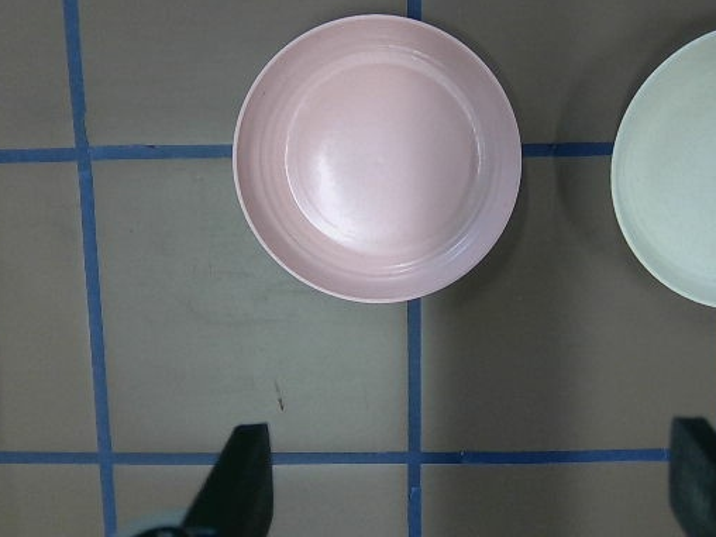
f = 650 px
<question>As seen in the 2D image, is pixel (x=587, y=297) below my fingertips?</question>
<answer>No.</answer>
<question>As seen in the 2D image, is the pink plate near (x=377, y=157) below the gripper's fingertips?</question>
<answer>No.</answer>
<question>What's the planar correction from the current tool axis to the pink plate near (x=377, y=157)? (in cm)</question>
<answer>Left by 4.3cm / up by 5.3cm.</answer>
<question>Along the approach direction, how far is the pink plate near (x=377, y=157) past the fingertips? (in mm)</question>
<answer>Around 326mm.</answer>
